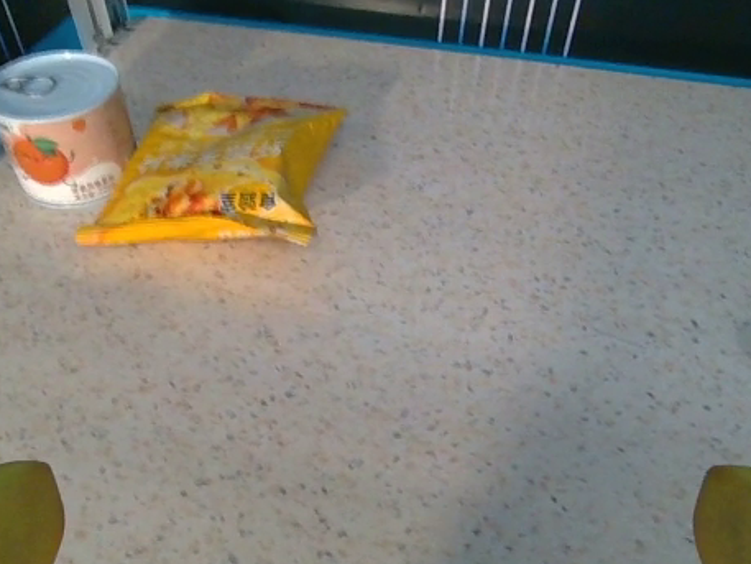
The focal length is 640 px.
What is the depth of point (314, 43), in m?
0.548
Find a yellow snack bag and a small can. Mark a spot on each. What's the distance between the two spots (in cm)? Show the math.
Yellow snack bag: pixel (222, 168), depth ≈ 35.4 cm
Small can: pixel (55, 102), depth ≈ 35.9 cm
Offset across the image ≈ 10.4 cm
Depth offset = 35.9 - 35.4 = 0.5 cm
Straight-line distance = √(offset across the image² + depth offset²) = √(10.4² + 0.5²) = 10.4 cm
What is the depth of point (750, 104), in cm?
49.1
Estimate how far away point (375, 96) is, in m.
0.488
